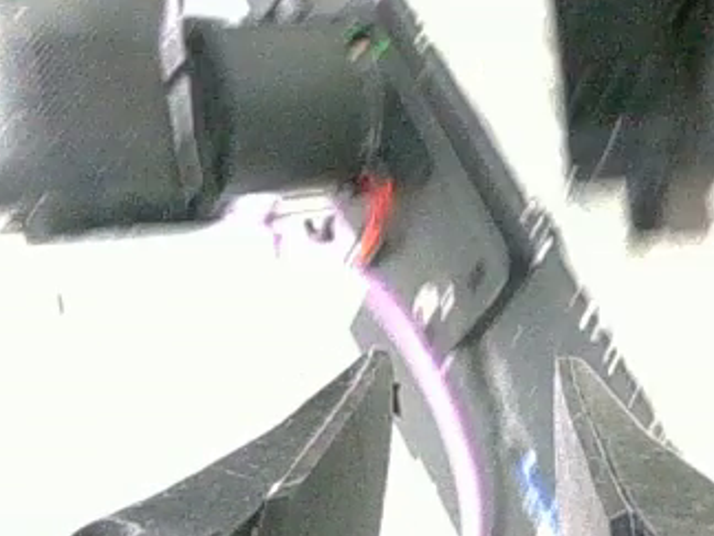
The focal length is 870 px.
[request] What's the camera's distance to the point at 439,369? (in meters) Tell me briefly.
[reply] From where the picture was taken, the point at 439,369 is about 0.310 meters away.
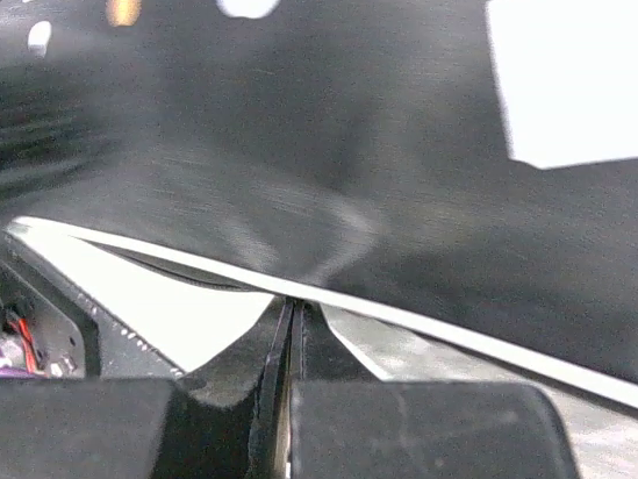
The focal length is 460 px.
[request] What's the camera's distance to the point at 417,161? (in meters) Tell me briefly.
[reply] From where the picture was taken, the point at 417,161 is about 0.116 meters away.
